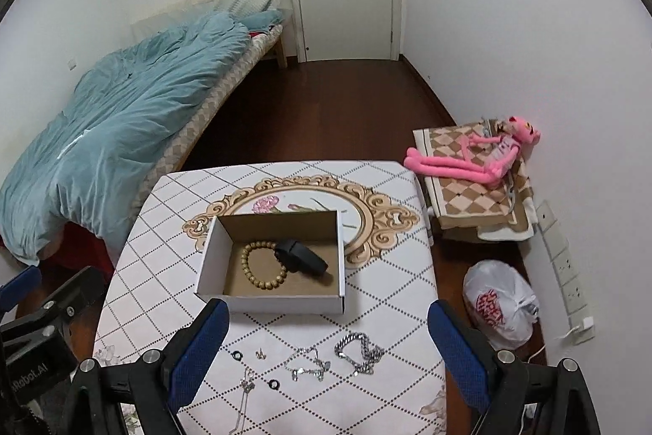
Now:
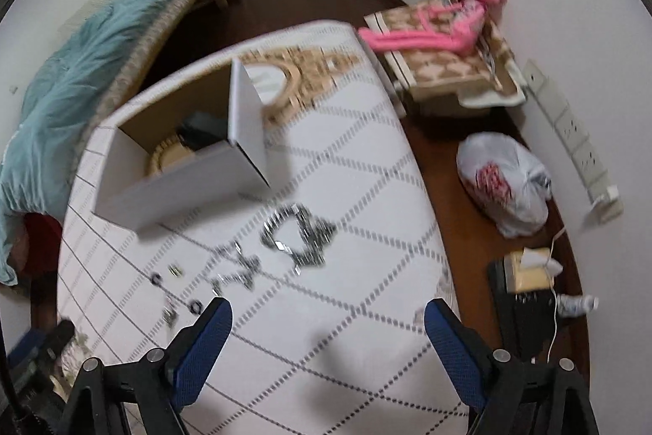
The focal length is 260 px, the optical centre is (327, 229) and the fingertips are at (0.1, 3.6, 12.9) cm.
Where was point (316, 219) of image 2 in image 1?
[373, 346]
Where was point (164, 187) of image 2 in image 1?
[267, 301]
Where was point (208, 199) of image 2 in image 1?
[295, 312]
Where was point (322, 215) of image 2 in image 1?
[377, 344]
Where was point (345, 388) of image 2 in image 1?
out of view
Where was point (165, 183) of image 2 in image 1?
[270, 300]
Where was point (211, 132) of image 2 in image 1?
[310, 265]
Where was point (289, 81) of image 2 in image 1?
[363, 225]
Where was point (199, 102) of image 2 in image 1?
[296, 227]
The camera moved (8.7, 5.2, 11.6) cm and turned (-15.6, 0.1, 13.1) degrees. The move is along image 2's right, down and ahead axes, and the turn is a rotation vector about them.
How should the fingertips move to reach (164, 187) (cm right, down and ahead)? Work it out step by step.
Match in image 1: (267, 301)
Lens distortion: too large to triangulate
Depth by eye ≈ 18.8 cm
Right of the camera ≈ -13.9 cm
Down from the camera ≈ -3.6 cm
From the fingertips = (right, down, depth) − fingertips = (-13.9, -3.6, 18.8) − (0.1, 3.6, 12.9) = (-14.0, -7.2, 5.9) cm
Between the fingers? no
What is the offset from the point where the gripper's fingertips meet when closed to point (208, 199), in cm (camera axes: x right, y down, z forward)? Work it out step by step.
Match in image 1: (295, 312)
Lens distortion: too large to triangulate
Depth by eye ≈ 22.6 cm
Right of the camera ≈ -11.3 cm
Down from the camera ≈ -2.9 cm
From the fingertips = (right, down, depth) − fingertips = (-11.3, -2.9, 22.6) − (0.1, 3.6, 12.9) = (-11.4, -6.5, 9.7) cm
Between the fingers? no
